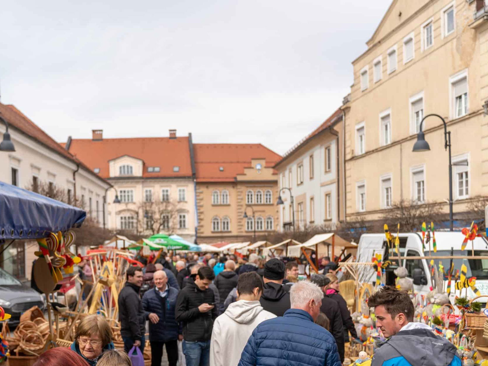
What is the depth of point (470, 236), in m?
6.85
